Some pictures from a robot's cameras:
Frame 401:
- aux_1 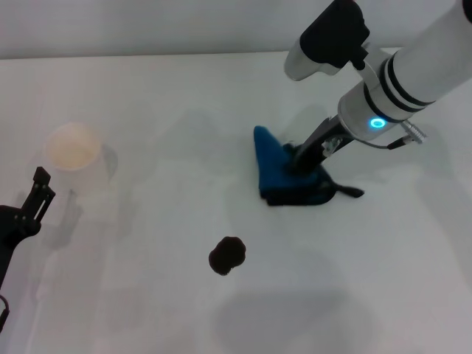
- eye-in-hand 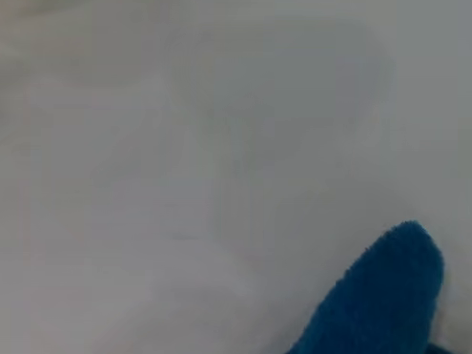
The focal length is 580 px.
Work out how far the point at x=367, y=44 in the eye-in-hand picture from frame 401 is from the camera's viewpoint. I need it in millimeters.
I'd say 290 millimetres.

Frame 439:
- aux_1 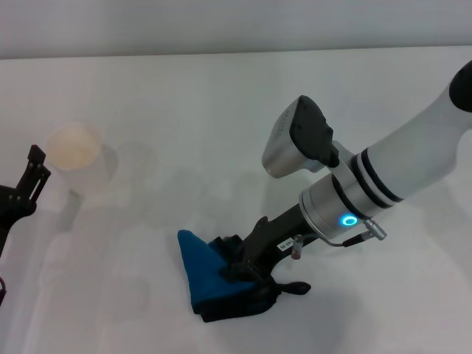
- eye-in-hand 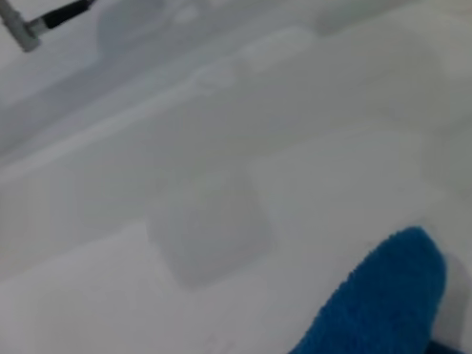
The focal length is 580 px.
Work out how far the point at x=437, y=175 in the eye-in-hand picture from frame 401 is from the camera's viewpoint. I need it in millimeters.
263 millimetres, roughly.

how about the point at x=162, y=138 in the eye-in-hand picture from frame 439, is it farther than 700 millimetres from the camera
no

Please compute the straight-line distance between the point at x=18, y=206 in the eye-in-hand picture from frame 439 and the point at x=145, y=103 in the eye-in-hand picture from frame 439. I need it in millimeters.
101 millimetres or so.

